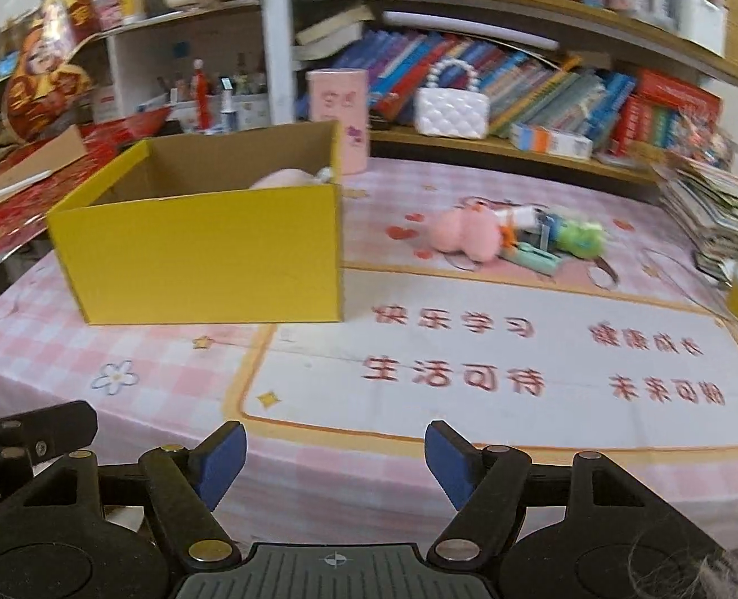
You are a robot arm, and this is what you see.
Of the pink plush toy at [464, 233] and point [528, 420], which sits deeper in the scene? -> the pink plush toy at [464, 233]
The white quilted purse at [452, 109] — depth? Measure in centimetres. -> 65.0 cm
Range to the green toy at [582, 237]? Measure in centimetres. -> 42.5 cm
distance from camera to point [430, 90]? Measure in centimetres. -> 63.7 cm
Let me check the distance from the green toy at [582, 237] to the white quilted purse at [452, 109]. Measure in centimetres. -> 34.8 cm
Point [177, 248] and point [628, 125]: how much farther off is the second one? Measure in centimetres. -> 35.8 cm
